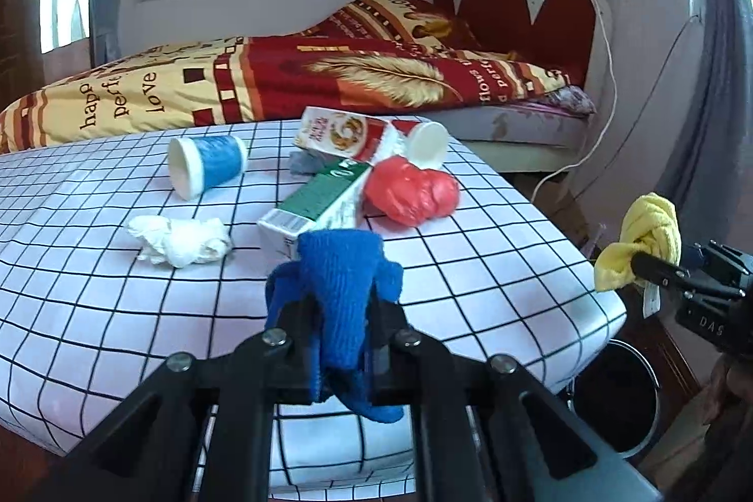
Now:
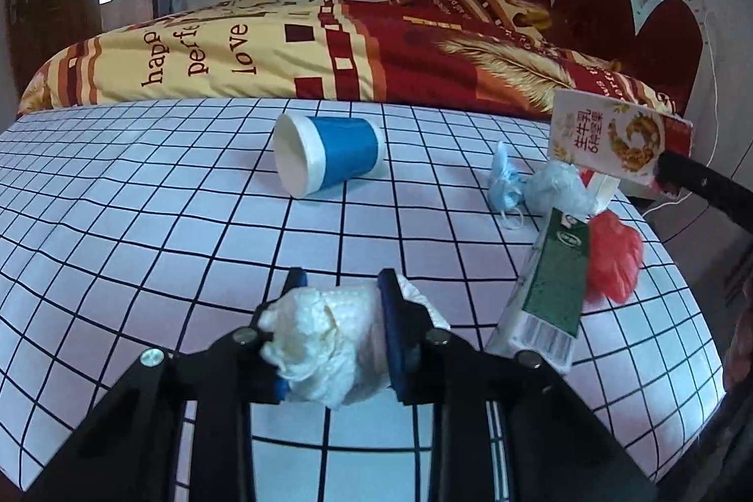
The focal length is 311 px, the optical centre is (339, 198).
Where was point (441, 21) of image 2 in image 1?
[330, 45]
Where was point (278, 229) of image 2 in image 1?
[160, 207]
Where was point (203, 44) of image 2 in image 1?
[124, 91]
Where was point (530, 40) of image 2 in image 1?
[422, 48]
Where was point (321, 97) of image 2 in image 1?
[213, 123]
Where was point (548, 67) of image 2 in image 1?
[415, 68]
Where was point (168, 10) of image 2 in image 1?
[103, 59]
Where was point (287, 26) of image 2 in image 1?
[185, 70]
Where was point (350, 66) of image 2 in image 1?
[233, 96]
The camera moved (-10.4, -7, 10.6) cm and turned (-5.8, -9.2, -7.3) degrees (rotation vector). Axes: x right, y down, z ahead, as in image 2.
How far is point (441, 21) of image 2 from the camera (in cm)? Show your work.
In image 1: (330, 45)
Lens distortion: too large to triangulate
Depth ≈ 75.0 cm
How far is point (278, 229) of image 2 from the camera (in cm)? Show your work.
In image 1: (160, 207)
Lens distortion: too large to triangulate
Depth ≈ 23.7 cm
